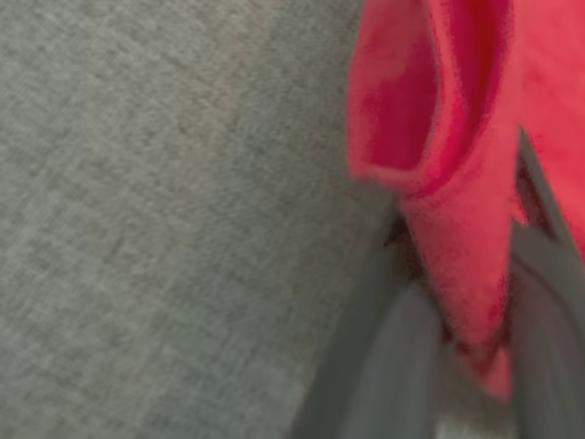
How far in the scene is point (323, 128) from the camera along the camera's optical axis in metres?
0.121

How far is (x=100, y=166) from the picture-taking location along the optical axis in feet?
0.343

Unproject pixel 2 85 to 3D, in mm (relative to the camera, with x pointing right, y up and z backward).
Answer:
(-39, 18, -102)

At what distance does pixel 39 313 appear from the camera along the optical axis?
0.097 metres

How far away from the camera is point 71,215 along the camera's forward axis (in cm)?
10.1

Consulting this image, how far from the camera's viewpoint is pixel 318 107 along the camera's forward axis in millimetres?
122

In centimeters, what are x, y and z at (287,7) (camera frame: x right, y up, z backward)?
(-0.1, 3.8, -12.5)

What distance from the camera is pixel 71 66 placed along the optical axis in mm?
106

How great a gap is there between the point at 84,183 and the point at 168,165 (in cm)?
1.2

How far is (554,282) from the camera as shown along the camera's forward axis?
0.250 ft

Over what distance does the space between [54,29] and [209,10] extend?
0.024 m

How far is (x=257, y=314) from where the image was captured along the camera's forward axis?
0.108 meters

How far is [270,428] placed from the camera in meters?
0.105

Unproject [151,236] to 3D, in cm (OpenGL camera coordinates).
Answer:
(-1.9, -0.2, -10.5)

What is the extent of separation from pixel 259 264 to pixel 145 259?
0.016 metres

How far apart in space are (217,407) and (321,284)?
0.023 m
